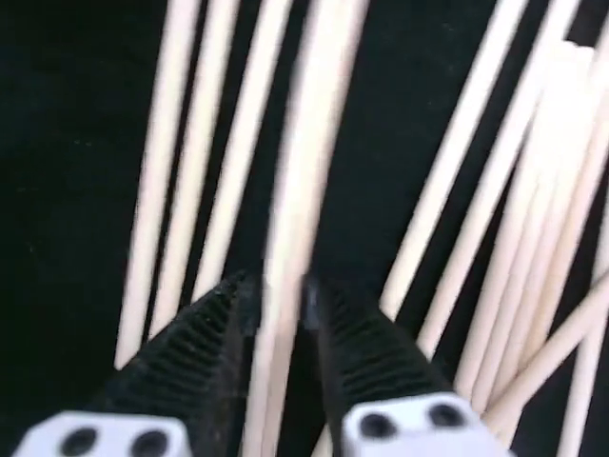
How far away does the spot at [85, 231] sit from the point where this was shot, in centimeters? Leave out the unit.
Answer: 11.5
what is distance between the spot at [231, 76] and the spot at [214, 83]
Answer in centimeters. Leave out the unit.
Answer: 0.5
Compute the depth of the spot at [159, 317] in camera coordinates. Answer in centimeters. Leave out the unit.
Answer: 12.1
